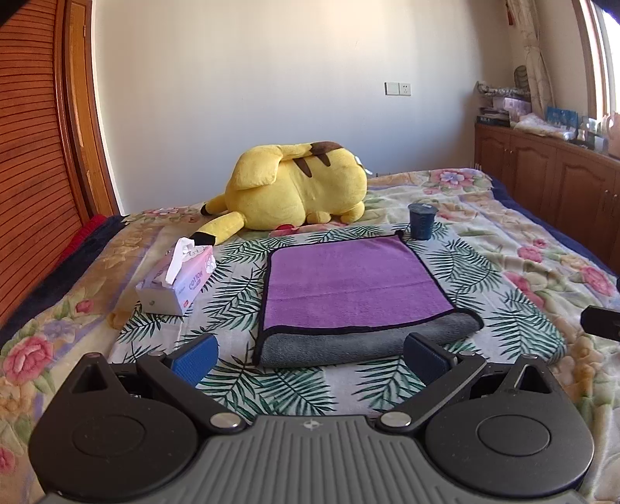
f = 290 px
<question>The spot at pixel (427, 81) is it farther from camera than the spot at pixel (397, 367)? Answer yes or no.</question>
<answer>Yes.</answer>
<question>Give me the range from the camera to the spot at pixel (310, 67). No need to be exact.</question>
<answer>1.4 metres.</answer>
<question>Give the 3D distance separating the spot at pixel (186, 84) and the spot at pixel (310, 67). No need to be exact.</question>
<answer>0.8 metres.</answer>
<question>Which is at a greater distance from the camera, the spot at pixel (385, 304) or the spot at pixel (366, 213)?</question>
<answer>The spot at pixel (366, 213).</answer>
